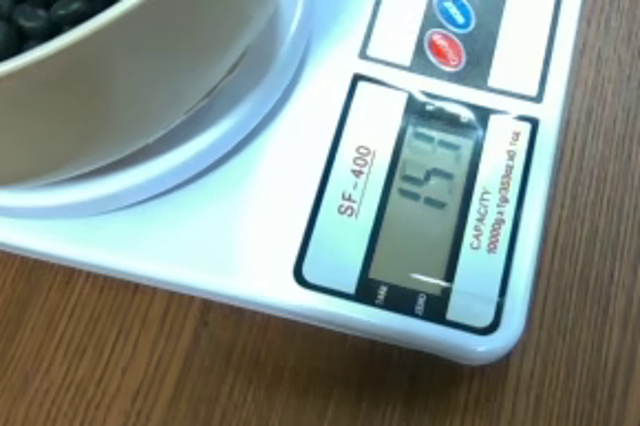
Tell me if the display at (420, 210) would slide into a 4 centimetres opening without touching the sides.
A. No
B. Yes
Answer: B
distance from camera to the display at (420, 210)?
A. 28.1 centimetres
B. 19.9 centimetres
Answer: B
